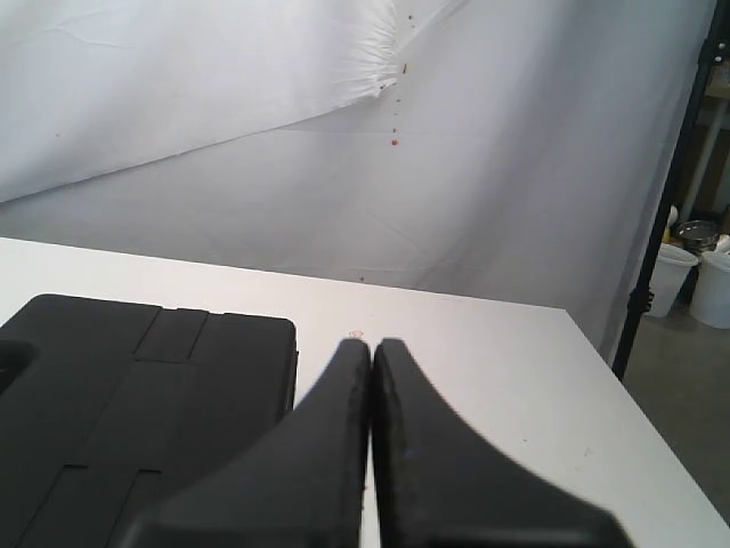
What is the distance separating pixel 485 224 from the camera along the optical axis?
100.9cm

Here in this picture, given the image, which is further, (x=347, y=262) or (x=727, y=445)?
(x=727, y=445)

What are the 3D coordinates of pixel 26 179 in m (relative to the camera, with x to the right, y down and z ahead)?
(-0.560, -0.119, 0.943)

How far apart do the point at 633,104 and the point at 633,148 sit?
2.94 inches

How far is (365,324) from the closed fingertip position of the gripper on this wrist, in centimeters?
51.0

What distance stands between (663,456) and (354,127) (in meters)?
0.654

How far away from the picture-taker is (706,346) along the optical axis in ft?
7.939

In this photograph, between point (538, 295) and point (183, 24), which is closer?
point (183, 24)

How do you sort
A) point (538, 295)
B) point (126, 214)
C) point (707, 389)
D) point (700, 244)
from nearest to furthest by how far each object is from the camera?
point (126, 214) < point (538, 295) < point (707, 389) < point (700, 244)

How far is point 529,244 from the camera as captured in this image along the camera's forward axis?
102.7 cm

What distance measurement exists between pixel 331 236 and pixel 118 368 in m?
0.633

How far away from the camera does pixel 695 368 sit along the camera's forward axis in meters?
2.208

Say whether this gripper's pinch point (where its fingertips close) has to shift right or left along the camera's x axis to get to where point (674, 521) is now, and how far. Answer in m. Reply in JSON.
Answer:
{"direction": "right", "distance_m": 0.228}

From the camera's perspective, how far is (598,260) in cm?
104.2

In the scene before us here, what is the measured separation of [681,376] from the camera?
2130 millimetres

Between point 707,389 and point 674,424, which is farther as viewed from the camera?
point 707,389

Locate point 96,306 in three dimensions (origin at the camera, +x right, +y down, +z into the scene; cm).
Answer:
(-22.0, 4.5, 46.5)

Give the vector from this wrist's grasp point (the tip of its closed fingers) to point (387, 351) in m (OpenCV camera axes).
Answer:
(0.003, -0.014, -0.010)

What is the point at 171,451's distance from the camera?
1.080 feet

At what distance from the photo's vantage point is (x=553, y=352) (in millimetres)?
636

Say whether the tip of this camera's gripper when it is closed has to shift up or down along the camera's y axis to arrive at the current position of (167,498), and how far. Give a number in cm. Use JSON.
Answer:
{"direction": "down", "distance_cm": 9.6}

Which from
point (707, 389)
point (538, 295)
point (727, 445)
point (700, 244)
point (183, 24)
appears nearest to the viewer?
point (183, 24)

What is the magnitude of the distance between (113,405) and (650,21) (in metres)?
0.941

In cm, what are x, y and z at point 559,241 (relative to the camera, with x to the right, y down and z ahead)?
(35.5, -1.8, 102.6)

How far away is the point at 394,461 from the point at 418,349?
531 mm

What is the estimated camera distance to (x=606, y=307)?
1080 millimetres

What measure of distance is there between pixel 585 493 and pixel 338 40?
71.1 centimetres
